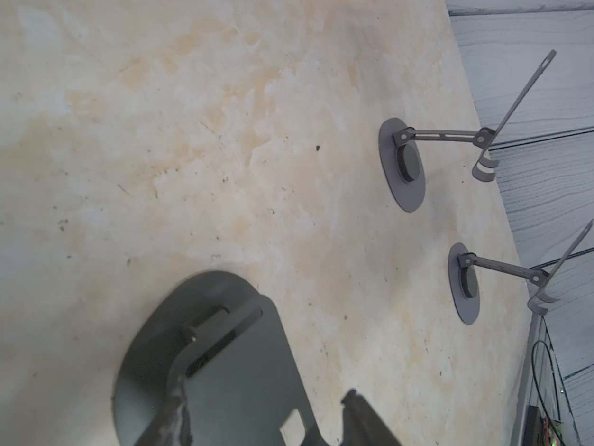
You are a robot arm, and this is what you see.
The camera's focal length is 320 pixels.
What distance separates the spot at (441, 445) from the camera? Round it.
28 cm
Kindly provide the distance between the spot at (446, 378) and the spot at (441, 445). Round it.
5 cm
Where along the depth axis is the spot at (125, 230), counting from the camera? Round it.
12 cm
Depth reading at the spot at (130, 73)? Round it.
13 cm
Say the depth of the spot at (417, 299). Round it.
29 cm
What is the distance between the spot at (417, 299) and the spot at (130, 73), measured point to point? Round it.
27 cm
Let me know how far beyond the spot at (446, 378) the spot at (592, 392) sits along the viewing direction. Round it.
33 cm
